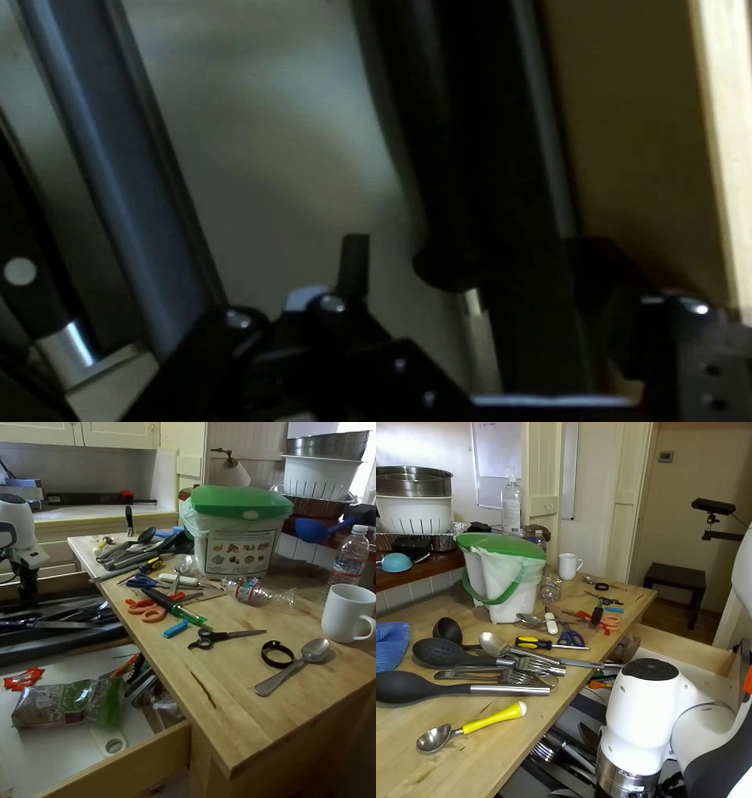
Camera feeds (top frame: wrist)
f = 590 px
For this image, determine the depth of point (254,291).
7.7 in

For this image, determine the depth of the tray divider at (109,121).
5.9 in

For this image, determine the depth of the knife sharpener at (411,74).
6.6 in

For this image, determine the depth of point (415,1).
6.4 in

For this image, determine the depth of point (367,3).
7.2 in

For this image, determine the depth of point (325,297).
4.9 in

